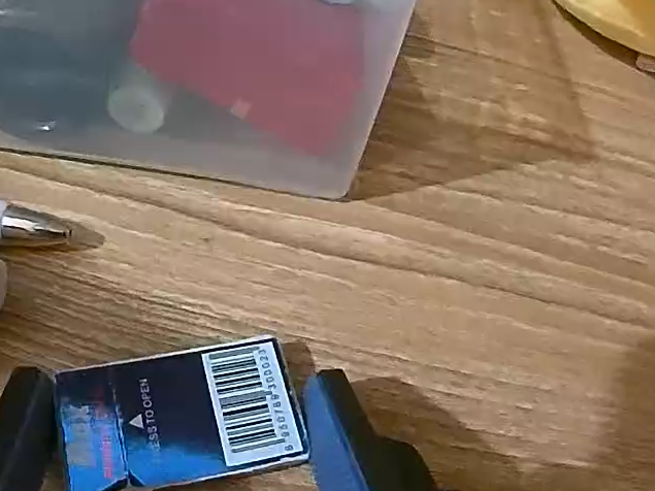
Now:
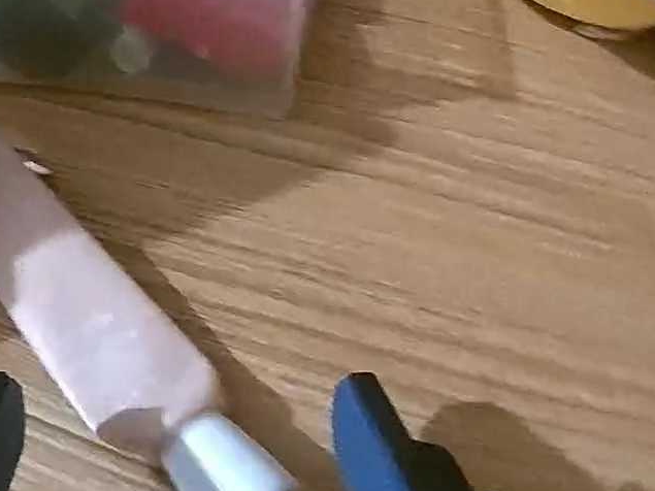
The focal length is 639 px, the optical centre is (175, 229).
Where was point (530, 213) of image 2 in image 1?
[634, 313]
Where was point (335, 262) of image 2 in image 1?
[437, 410]
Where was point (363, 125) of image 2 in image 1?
[441, 203]
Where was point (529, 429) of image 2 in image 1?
out of view
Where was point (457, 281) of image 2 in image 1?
[573, 418]
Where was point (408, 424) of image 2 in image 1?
out of view
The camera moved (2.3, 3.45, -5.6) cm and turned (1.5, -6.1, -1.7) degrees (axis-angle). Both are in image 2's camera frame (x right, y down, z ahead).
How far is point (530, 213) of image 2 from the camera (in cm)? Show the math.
Same point in image 1: (634, 313)
Lens distortion: too large to triangulate
Depth ≈ 17.7 cm
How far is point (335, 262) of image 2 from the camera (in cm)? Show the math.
Same point in image 1: (437, 410)
Lens distortion: too large to triangulate
Depth ≈ 17.2 cm
